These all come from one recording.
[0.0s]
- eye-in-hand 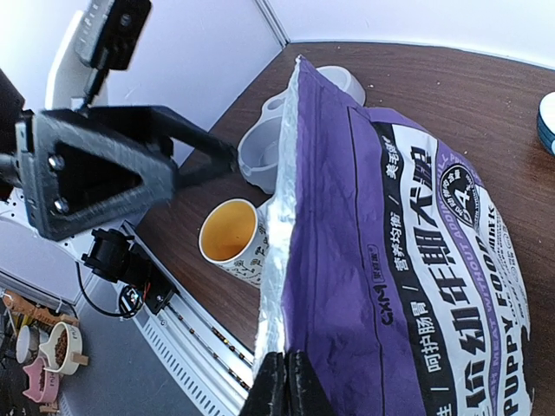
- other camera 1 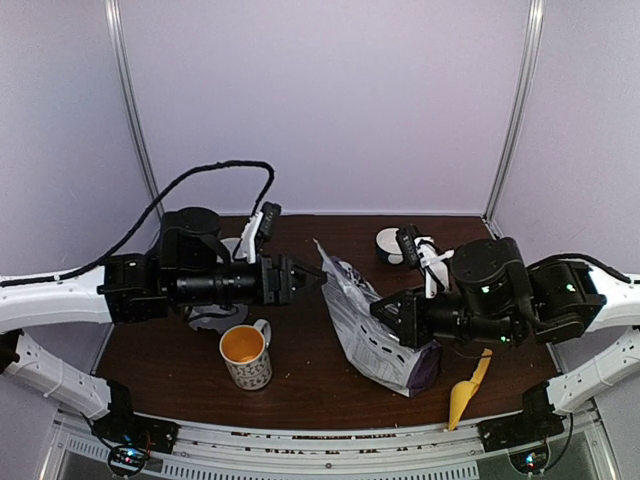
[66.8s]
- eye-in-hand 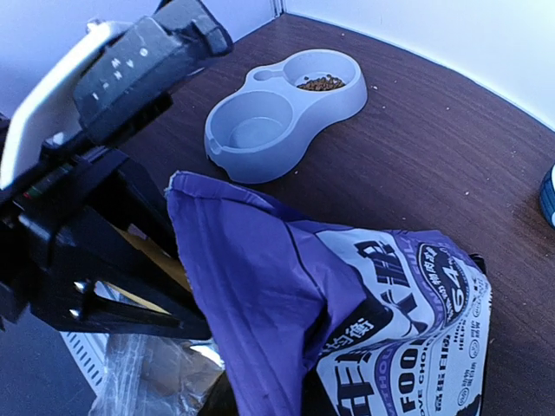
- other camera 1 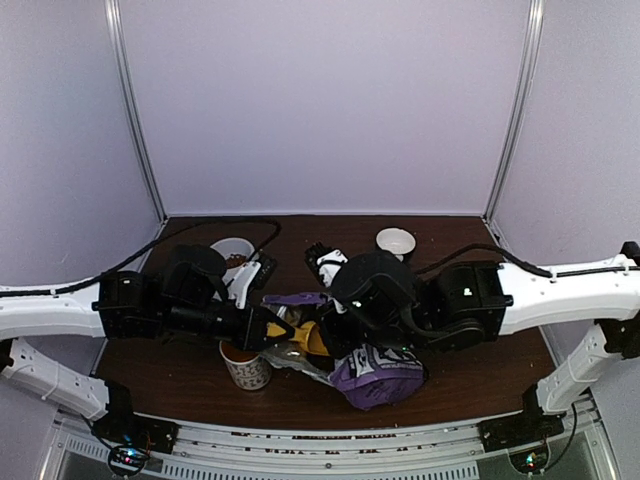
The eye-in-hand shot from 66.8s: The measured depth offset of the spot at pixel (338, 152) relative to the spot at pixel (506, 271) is 121 millimeters.
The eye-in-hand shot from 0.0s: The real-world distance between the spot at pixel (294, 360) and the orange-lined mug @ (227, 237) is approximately 331 millimeters.
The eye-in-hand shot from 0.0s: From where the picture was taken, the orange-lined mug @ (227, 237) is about 403 millimeters away.
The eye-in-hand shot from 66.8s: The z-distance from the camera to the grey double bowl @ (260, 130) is 458 millimeters.
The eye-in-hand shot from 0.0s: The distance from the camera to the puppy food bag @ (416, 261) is 146 millimeters.
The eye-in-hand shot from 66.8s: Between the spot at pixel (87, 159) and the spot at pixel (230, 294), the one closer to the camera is the spot at pixel (230, 294).
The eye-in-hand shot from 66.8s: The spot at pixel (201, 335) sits 128 millimeters from the camera.
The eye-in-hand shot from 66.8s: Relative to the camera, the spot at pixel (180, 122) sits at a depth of 499 millimeters.
